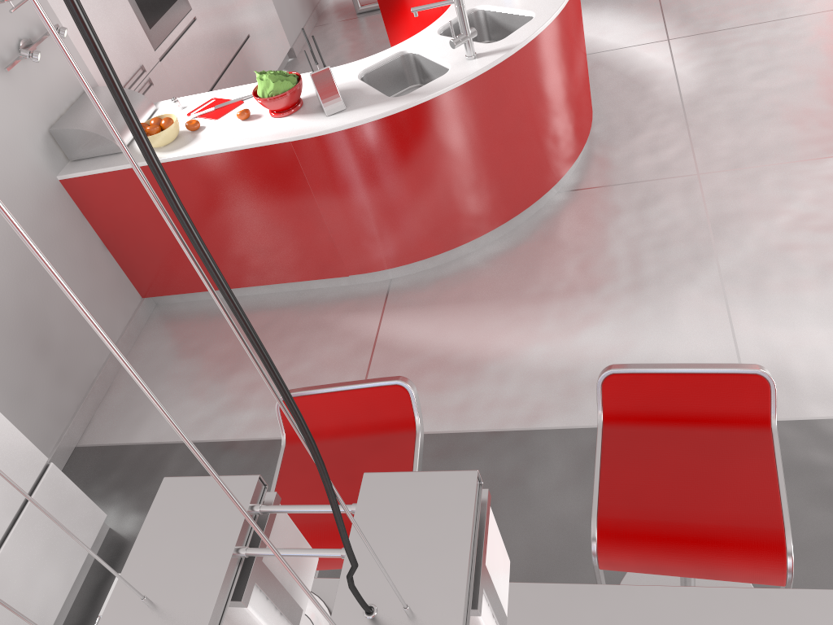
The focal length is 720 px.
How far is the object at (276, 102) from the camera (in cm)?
320.1
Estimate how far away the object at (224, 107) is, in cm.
344.0
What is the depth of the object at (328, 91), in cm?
306.6
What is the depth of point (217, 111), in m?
3.445
